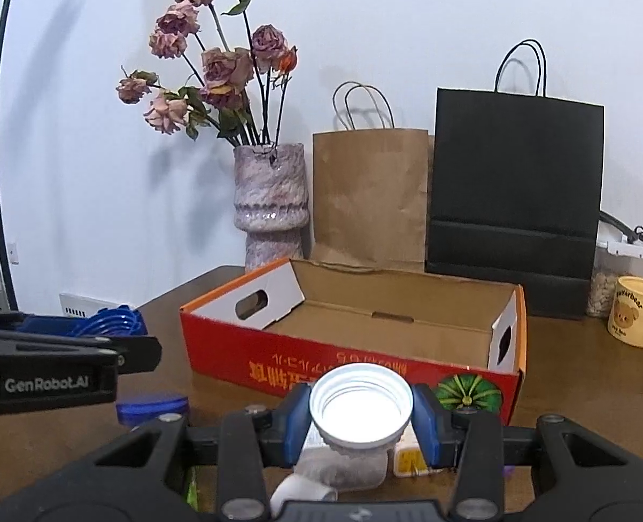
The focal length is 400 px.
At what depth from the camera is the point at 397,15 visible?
60.2cm

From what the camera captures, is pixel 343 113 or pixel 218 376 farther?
pixel 343 113

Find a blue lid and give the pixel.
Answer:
[152,405]

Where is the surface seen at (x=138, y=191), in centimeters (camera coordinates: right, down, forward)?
(-45.8, -18.1, 91.1)

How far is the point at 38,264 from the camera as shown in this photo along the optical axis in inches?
46.71

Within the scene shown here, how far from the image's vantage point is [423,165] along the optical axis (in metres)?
0.608

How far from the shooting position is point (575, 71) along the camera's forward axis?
514 mm

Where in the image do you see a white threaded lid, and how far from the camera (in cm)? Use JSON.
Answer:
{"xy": [359, 405], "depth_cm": 13.1}

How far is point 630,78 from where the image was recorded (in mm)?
473

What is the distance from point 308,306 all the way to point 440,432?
485mm

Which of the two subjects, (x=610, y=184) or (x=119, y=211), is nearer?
(x=610, y=184)

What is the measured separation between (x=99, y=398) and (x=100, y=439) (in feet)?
0.755

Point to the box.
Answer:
(348,356)

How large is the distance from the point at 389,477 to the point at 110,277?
102.4 cm

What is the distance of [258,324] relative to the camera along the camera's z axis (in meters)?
0.492

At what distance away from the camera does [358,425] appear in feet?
0.406

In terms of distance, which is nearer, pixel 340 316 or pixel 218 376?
pixel 218 376

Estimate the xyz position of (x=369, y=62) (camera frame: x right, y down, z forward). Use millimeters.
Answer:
(77, -357, 644)

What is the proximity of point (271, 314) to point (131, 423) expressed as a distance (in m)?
0.262

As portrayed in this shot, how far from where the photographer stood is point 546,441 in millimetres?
71
